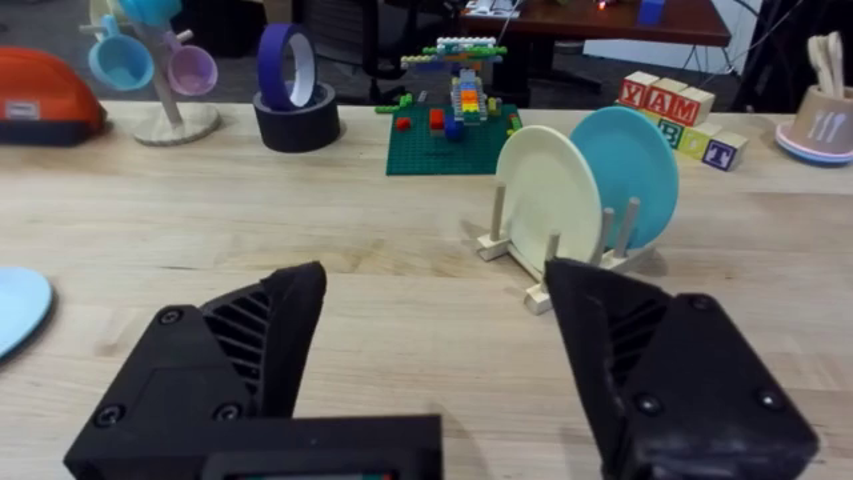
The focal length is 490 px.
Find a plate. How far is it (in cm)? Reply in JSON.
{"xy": [620, 142], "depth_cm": 38.0}
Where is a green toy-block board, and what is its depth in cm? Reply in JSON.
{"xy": [424, 154], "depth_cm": 54.5}
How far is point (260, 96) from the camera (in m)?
0.557
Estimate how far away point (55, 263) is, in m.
0.418
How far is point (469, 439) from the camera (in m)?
0.295
